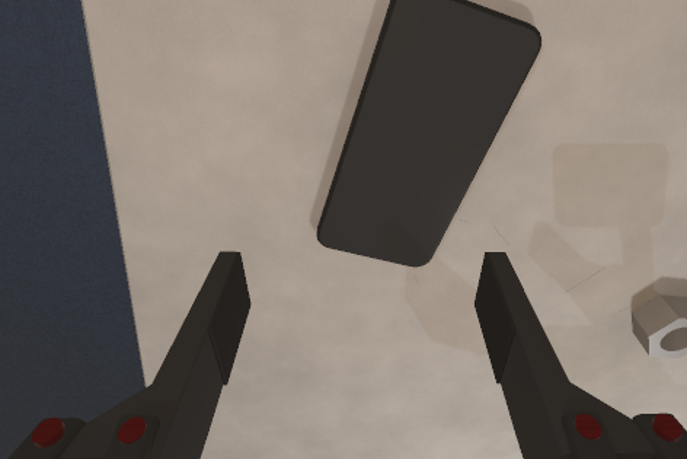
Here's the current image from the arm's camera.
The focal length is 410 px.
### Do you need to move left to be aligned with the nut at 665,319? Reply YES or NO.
NO

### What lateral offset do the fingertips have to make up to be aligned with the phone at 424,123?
0.029m to the right

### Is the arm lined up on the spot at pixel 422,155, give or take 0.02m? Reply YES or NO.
NO

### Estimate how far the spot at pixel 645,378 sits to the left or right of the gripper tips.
0.223m to the right

